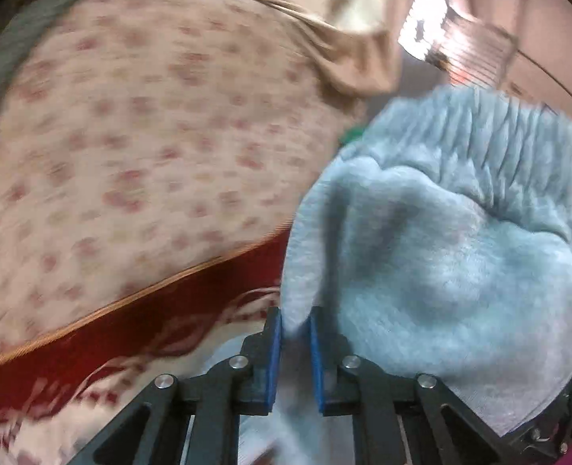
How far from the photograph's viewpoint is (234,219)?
1.461 feet

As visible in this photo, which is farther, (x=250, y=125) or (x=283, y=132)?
(x=283, y=132)

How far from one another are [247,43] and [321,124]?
296 mm

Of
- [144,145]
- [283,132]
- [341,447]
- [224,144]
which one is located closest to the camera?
[341,447]

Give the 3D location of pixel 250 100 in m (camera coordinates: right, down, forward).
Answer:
(-0.072, -0.262, 0.432)

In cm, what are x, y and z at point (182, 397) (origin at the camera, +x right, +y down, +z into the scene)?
(-3.4, 5.1, 5.9)

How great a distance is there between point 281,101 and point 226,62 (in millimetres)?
169

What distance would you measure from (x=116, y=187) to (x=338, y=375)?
1.166ft

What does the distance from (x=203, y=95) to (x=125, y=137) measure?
15.0 centimetres

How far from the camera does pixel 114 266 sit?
291 millimetres

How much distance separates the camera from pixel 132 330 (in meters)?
0.295

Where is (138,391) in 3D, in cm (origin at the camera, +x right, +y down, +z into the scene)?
(-19.8, 20.1, 22.7)

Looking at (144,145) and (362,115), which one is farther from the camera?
(362,115)

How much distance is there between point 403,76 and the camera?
0.816 metres

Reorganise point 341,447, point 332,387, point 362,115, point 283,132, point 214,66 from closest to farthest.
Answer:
point 332,387
point 341,447
point 214,66
point 283,132
point 362,115

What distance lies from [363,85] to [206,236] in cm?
51.6

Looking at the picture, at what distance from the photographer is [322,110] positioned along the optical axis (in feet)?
1.931

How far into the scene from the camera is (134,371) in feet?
0.819

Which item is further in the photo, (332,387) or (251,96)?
(251,96)

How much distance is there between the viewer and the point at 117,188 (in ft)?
0.940

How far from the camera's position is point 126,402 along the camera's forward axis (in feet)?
0.678

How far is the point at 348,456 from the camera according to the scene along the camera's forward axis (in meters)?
0.088

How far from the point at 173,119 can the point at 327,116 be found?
16.44 inches
